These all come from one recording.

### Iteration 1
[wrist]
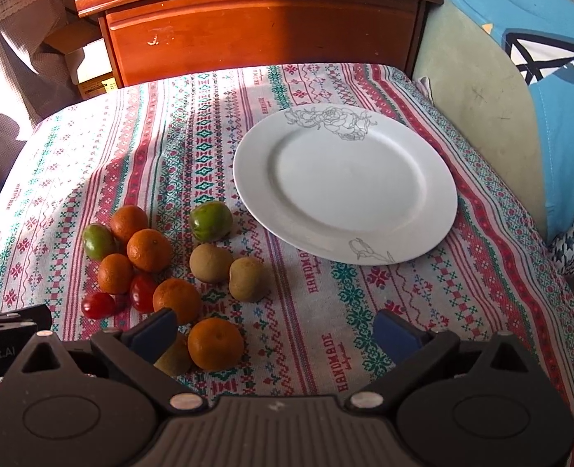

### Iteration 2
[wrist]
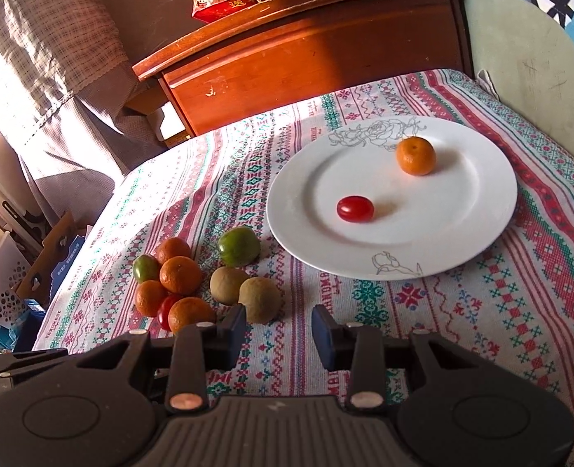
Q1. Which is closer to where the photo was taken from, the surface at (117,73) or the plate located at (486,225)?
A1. The plate located at (486,225), it seems.

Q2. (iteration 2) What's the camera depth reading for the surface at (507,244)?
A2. It's 6.2 in away.

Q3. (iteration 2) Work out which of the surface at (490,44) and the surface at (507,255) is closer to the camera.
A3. I'd say the surface at (507,255).

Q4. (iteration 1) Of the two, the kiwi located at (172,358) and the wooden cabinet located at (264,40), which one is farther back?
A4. The wooden cabinet lies farther out.

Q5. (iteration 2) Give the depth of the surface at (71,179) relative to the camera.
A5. Maybe 21.8 in.

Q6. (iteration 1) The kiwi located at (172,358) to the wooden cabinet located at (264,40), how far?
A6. I'd say 15.2 in.

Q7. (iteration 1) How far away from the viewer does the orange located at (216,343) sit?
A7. Approximately 6.3 in.

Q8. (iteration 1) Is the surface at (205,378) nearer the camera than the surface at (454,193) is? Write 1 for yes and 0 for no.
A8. 1

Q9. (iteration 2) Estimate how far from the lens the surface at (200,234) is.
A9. Estimated at 11.1 in.

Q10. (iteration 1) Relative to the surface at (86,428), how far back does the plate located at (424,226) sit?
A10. Around 7.5 in, I think.

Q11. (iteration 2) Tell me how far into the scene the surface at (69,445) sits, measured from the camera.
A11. Roughly 1.3 in from the viewpoint.

